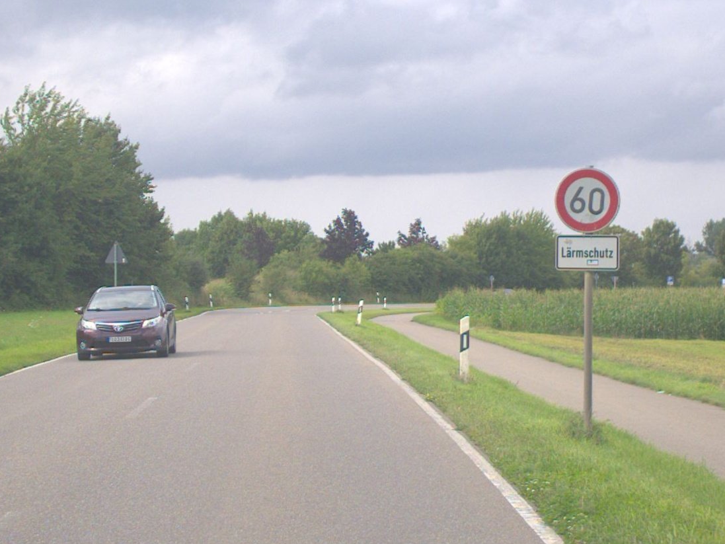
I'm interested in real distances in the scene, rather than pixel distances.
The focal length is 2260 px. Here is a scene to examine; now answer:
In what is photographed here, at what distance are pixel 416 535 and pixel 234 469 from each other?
422 cm

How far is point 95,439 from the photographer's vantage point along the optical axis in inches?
803

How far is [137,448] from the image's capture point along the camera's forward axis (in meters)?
19.3

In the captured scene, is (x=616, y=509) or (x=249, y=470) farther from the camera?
(x=249, y=470)

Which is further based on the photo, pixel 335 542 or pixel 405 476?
pixel 405 476

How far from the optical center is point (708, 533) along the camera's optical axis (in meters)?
12.9

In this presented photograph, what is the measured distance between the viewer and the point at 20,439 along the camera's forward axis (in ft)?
67.7

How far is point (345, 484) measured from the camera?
16.1 m

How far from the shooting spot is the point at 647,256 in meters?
20.8

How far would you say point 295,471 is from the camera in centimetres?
1697

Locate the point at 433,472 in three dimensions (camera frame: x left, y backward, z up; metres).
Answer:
(-0.54, -16.99, -1.50)

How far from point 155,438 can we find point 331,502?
567 centimetres

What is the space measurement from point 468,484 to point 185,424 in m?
6.64

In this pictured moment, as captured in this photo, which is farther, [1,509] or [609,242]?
[609,242]

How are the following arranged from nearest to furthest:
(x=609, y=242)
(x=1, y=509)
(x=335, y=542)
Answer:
(x=335, y=542) < (x=1, y=509) < (x=609, y=242)

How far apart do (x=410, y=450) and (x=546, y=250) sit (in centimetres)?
291

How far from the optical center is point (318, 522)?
1362cm

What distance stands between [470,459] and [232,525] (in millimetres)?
5174

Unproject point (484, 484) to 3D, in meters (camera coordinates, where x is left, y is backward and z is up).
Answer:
(-0.87, -16.16, -1.51)

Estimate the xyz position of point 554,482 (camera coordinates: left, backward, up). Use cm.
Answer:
(-131, -1551, -143)

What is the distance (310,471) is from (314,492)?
1472 mm

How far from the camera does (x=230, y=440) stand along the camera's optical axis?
1998 centimetres

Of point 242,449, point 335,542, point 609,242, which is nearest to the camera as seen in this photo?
point 335,542
